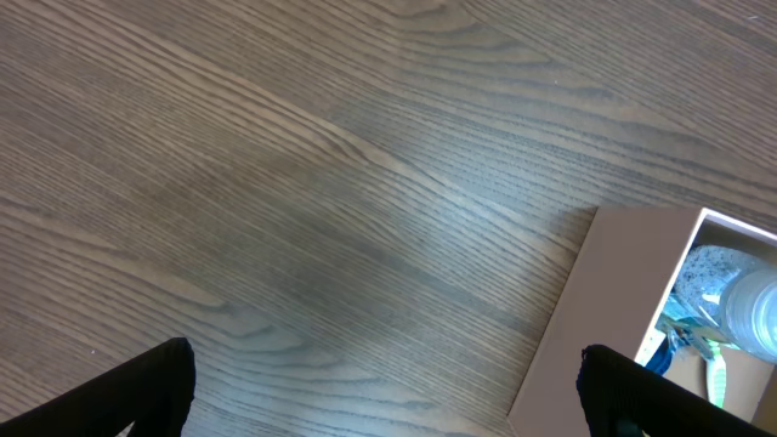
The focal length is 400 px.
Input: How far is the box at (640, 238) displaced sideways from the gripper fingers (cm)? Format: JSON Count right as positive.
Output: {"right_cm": 15.5}
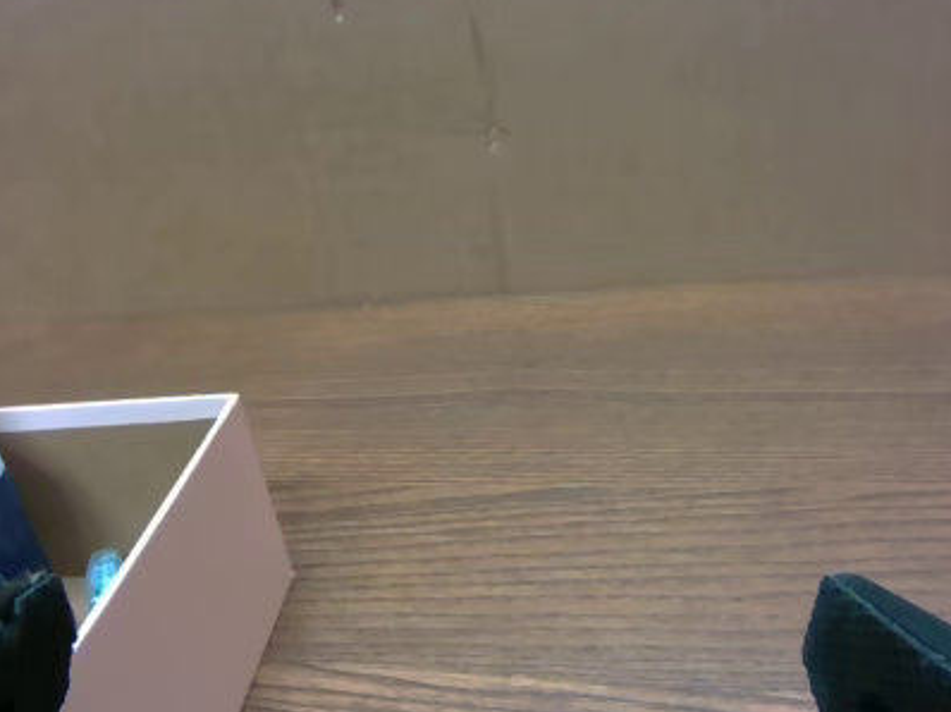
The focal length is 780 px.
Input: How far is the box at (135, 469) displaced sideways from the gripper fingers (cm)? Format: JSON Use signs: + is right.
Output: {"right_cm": -13.7}
